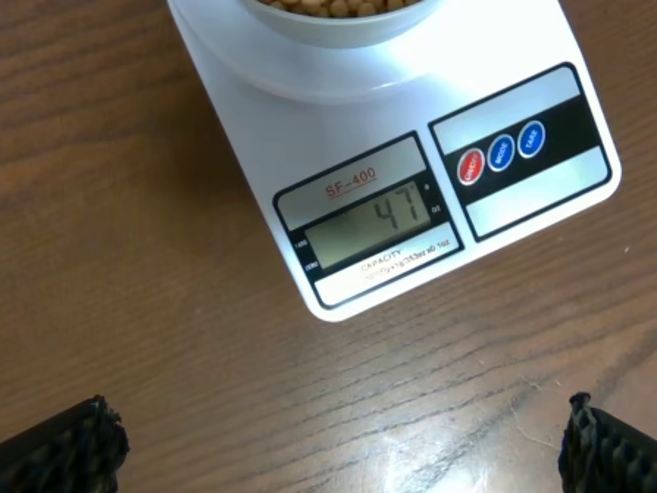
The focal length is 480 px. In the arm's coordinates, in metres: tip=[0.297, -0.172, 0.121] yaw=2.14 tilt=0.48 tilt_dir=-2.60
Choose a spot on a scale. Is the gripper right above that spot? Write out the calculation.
Scale: pixel (385, 119)
Spot straight below the gripper: (339, 343)
Error right in the image ≈ 0.018 m
Error up in the image ≈ 0.097 m
Image right, in the arm's axes = (cos(yaw), sin(yaw)) = (cos(2.14), sin(2.14)) = (-0.539, 0.842)
Image up, in the arm's axes = (-sin(yaw), cos(yaw)) = (-0.842, -0.539)
Move = error right × image right + error up × image up = 0.018 × (-0.539, 0.842) + 0.097 × (-0.842, -0.539) = (-0.091, -0.037) m
New position = tip + move = (0.297, -0.172) + (-0.091, -0.037) = (0.206, -0.209) m
Length of the move = √((-0.091)² + (-0.037)²) = 0.098 m
Lined up (within 0.02 m)? 0.098 ≥ 0.02, so no
